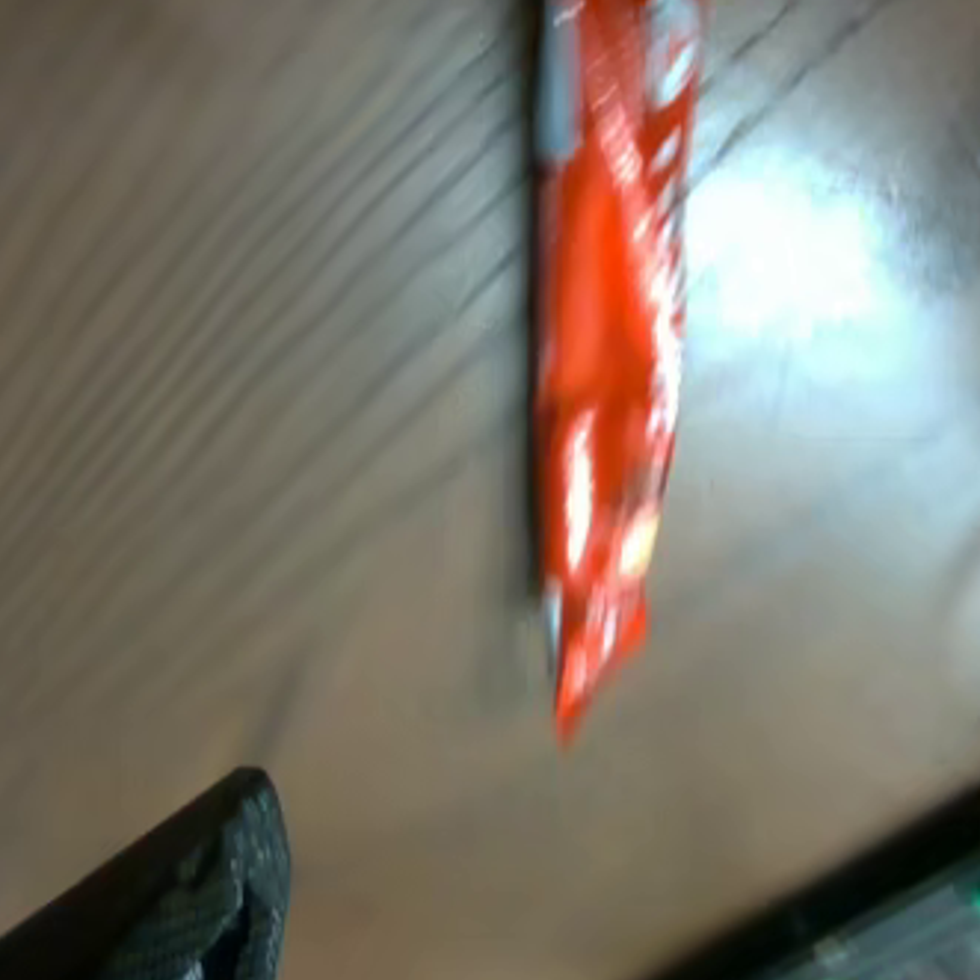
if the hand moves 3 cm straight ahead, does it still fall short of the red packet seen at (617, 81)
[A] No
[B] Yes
B
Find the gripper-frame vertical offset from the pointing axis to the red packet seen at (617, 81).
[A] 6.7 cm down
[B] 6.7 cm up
B
